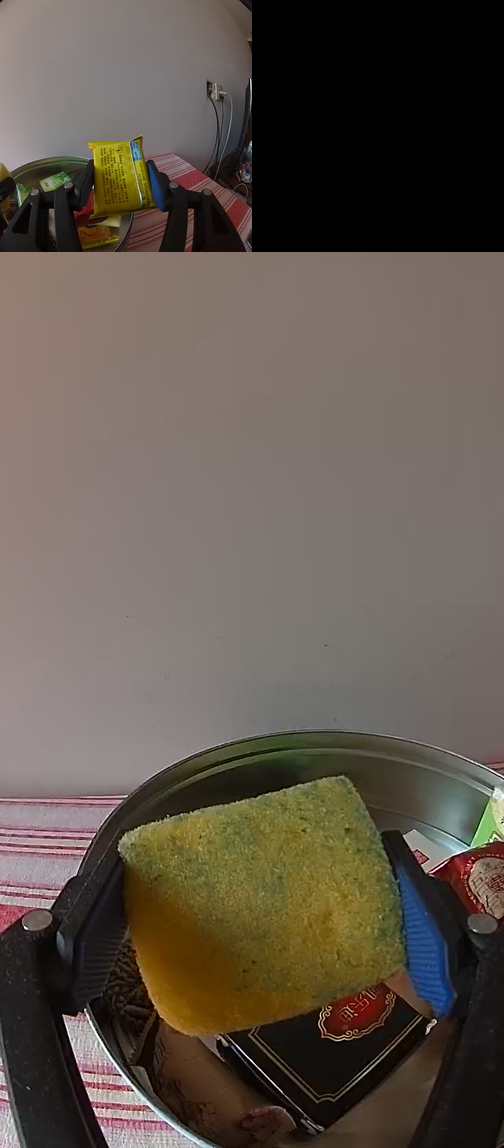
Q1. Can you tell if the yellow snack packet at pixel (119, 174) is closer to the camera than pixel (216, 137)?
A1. yes

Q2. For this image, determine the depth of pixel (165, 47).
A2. 30.0 cm

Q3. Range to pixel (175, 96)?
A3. 35.2 cm

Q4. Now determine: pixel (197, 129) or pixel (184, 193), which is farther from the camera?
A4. pixel (197, 129)

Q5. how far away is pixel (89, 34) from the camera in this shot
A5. 22.0 cm

